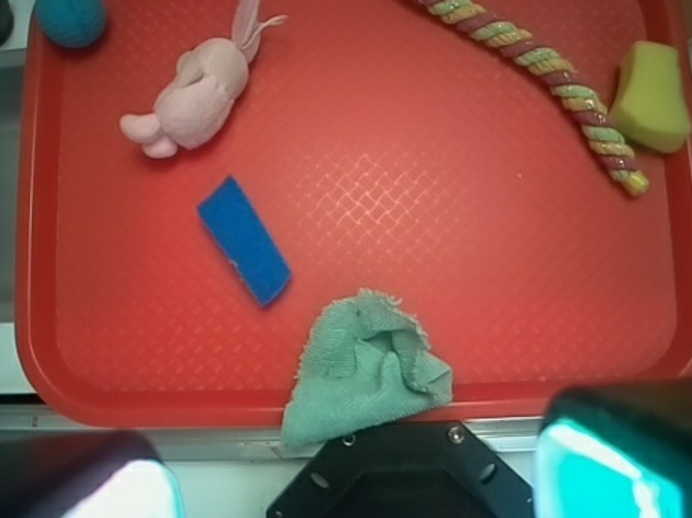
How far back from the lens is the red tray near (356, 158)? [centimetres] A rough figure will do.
About 30 centimeters
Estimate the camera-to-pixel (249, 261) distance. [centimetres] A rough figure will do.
About 27 centimeters
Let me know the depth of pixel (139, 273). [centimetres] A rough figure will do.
About 29 centimeters
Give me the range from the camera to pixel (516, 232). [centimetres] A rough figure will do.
About 29 centimeters
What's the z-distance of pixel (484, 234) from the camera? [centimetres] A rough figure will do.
About 29 centimeters
